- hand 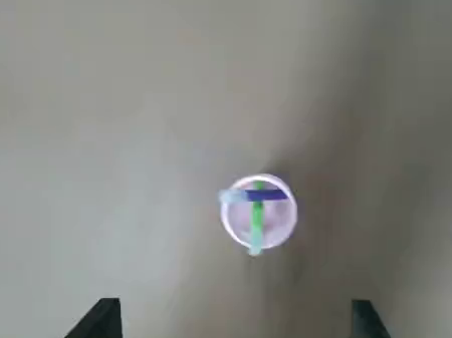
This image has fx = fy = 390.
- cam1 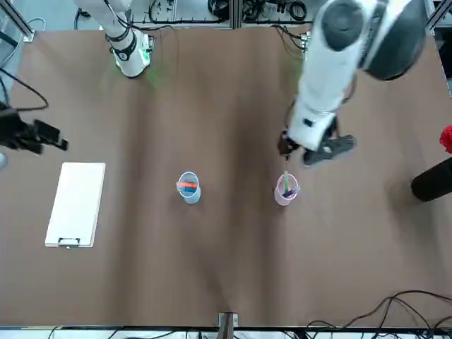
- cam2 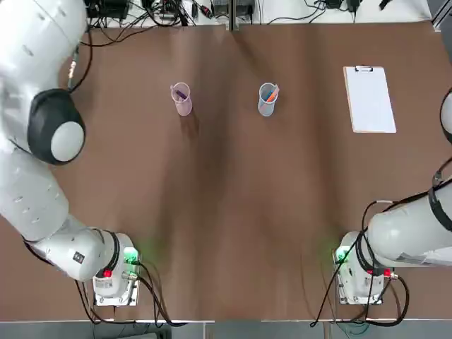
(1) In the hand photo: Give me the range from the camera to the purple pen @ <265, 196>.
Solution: About 0.52 m from the camera.
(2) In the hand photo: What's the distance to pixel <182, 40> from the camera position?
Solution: 0.58 m, roughly.
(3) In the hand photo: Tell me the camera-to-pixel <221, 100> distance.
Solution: Pixel <221, 100> sits about 0.57 m away.
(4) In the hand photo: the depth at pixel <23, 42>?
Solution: Estimated at 0.62 m.
